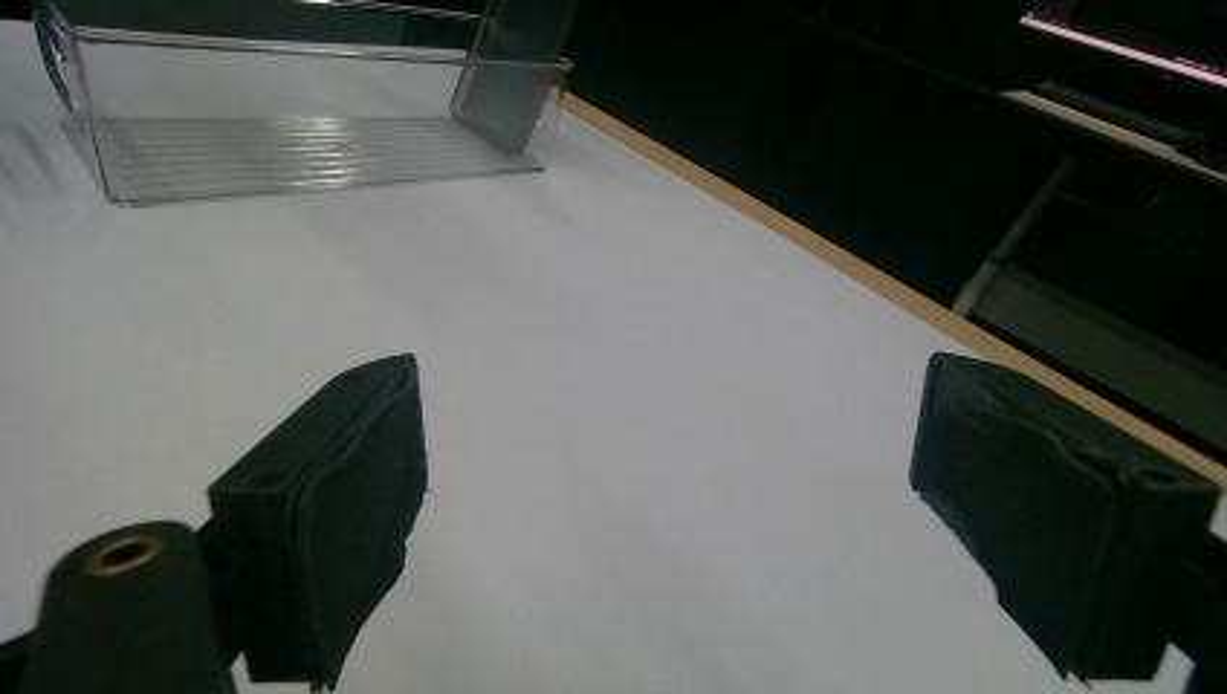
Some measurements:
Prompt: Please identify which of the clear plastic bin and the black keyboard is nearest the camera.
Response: clear plastic bin

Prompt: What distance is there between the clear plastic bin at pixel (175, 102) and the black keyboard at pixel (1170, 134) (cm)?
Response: 149.1

